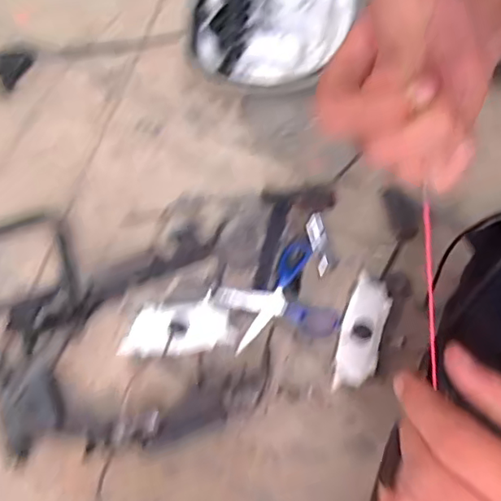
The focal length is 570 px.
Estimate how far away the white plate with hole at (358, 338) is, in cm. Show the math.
Edges: (364, 271), (336, 390)
Real size: about 16.1 cm
Size in pixels = sqrt((364 - 336)^2 + (390 - 271)^2) = 122 px
Distance from the camera = focal length * real size / size in pixels = 570 * 16.1 / 122 = 75.2 cm
